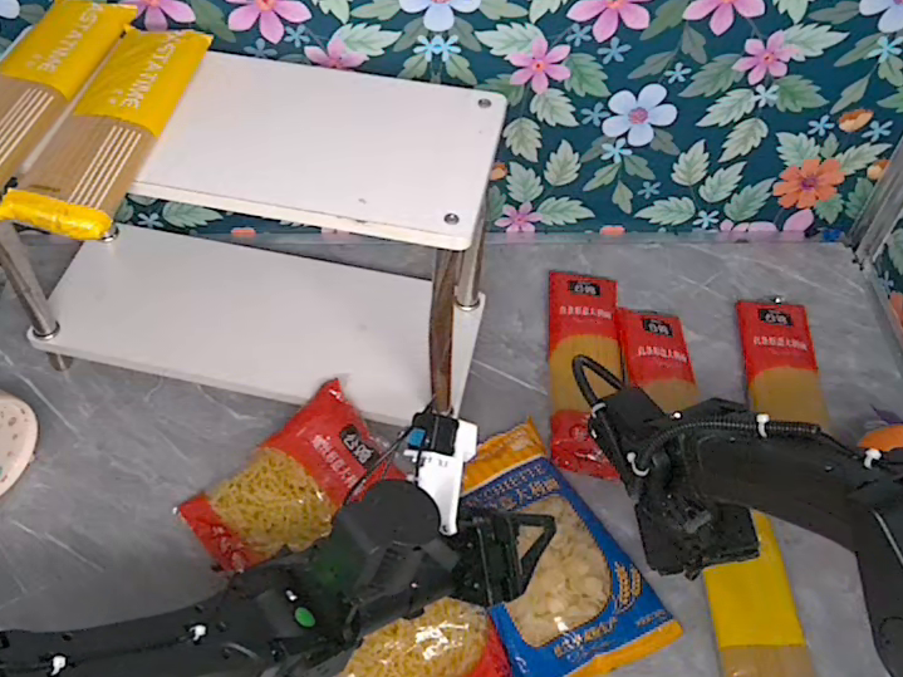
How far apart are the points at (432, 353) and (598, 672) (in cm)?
33.8
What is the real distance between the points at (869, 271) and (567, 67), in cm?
54.6
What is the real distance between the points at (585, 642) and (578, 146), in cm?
60.7
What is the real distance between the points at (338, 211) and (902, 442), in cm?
61.0
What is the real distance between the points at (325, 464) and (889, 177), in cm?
81.0
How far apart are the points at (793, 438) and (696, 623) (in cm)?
33.8
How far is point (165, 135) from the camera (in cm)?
84.0
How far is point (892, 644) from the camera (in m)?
0.524
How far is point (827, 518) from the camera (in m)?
0.576
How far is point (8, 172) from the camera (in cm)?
79.1
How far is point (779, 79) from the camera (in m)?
1.084
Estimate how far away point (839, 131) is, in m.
1.136
